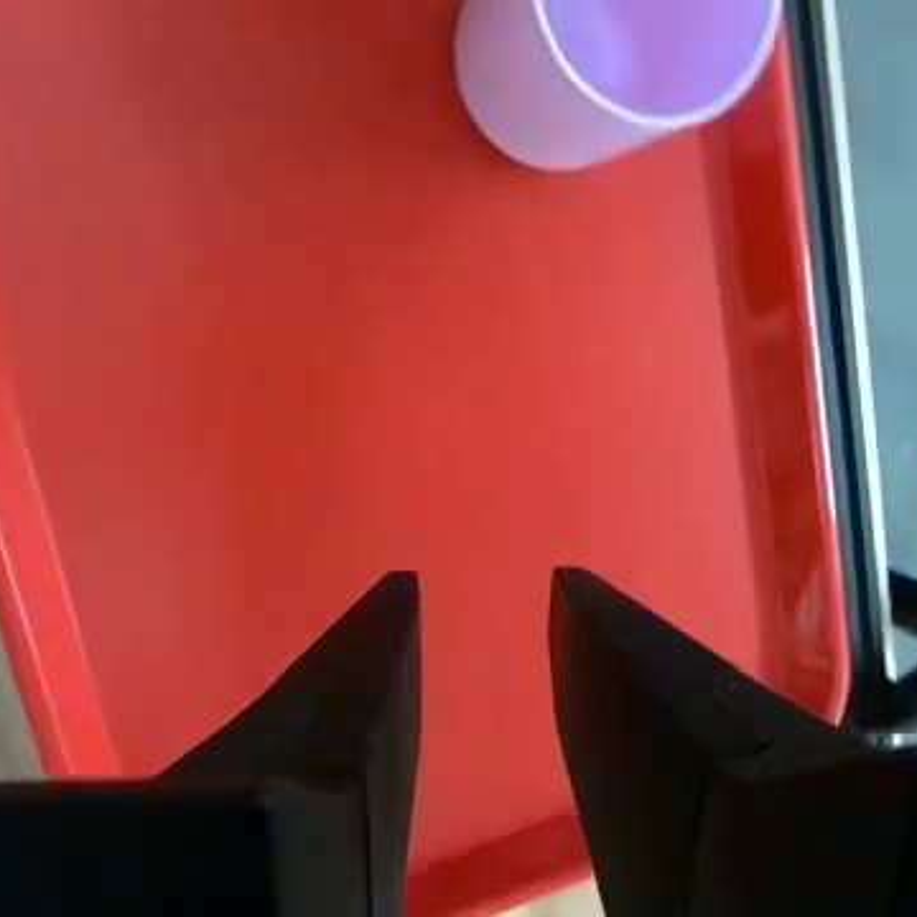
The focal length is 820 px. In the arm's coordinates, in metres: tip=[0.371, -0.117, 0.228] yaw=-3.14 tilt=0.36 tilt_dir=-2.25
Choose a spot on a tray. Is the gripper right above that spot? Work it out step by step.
Tray: pixel (327, 352)
Spot straight below the gripper: (302, 466)
Gap right in the image ≈ 0.010 m
Gap up in the image ≈ 0.046 m
Image right, in the arm's axes = (cos(yaw), sin(yaw)) = (cos(-3.14), sin(-3.14)) = (-1.000, -0.002)
Image up, in the arm's axes = (-sin(yaw), cos(yaw)) = (0.002, -1.000)
Move = gap right × image right + gap up × image up = 0.010 × (-1.000, -0.002) + 0.046 × (0.002, -1.000) = (-0.010, -0.046) m
Goal = tip + move = (0.371, -0.117) + (-0.010, -0.046) = (0.361, -0.163) m
Length of the move = √((-0.010)² + (-0.046)²) = 0.047 m
Lined up (within 0.02 m)? 0.047 ≥ 0.02, so no
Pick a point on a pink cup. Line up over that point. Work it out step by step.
Pink cup: pixel (559, 110)
Spot straight below the gripper: (302, 466)
Gap right in the image ≈ 0.077 m
Gap up in the image ≈ 0.123 m
Image right, in the arm's axes = (cos(yaw), sin(yaw)) = (cos(-3.14), sin(-3.14)) = (-1.000, -0.002)
Image up, in the arm's axes = (-sin(yaw), cos(yaw)) = (0.002, -1.000)
Move = gap right × image right + gap up × image up = 0.077 × (-1.000, -0.002) + 0.123 × (0.002, -1.000) = (-0.077, -0.123) m
Goal = tip + move = (0.371, -0.117) + (-0.077, -0.123) = (0.294, -0.240) m
Length of the move = √((-0.077)² + (-0.123)²) = 0.145 m
Lined up before the move (within 0.02 m)? 0.145 ≥ 0.02, so no
